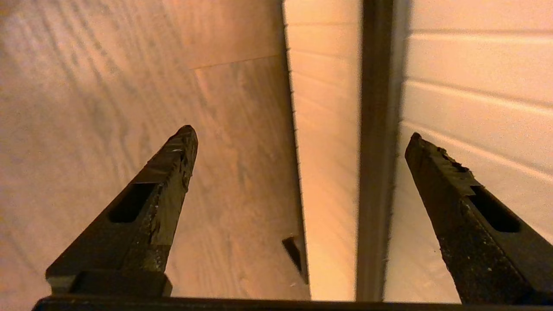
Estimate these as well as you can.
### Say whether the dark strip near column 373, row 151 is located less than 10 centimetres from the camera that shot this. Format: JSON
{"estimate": false}

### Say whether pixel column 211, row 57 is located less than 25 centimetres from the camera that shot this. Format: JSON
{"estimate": false}

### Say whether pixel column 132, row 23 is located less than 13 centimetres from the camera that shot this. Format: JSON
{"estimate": false}

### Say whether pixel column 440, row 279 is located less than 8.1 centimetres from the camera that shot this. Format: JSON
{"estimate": false}

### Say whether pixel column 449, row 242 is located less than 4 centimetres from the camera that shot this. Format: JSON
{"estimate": false}

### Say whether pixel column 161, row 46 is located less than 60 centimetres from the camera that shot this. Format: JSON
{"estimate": true}

